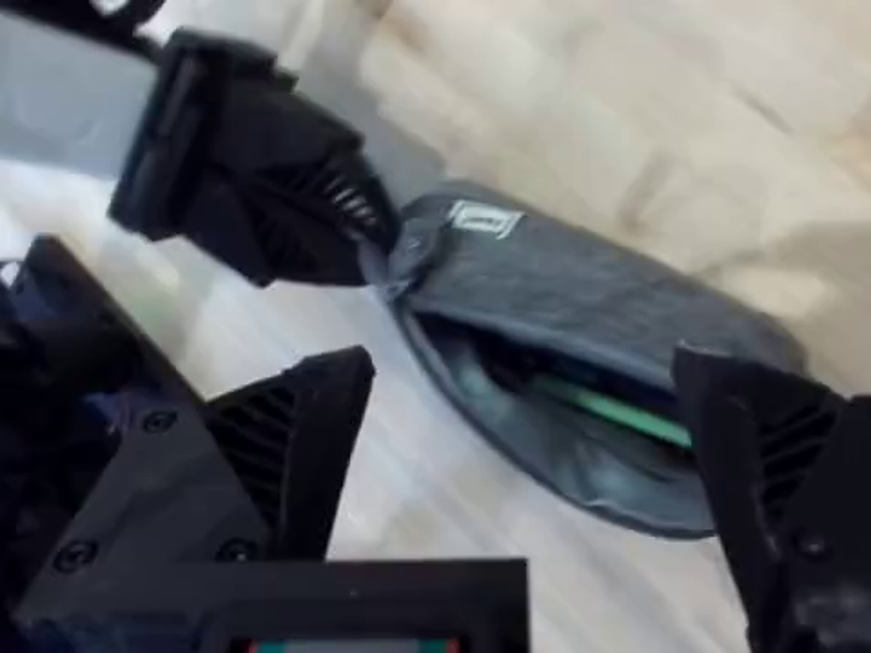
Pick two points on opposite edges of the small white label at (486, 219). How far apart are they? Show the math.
Actual size ≈ 3.4 cm
Opposite edges: (451, 212), (515, 226)
Apparent size = sqrt((515 - 451)^2 + (226 - 212)^2) = 66 px
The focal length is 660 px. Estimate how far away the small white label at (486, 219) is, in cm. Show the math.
Distance = focal length * actual size / apparent size = 660 * 3.4 / 66 = 34.0 cm
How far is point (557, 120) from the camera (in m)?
0.361
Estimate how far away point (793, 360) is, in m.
0.312
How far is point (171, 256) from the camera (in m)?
0.473
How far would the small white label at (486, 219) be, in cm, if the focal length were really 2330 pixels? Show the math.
Distance = focal length * actual size / apparent size = 2330 * 3.4 / 66 = 120.0 cm
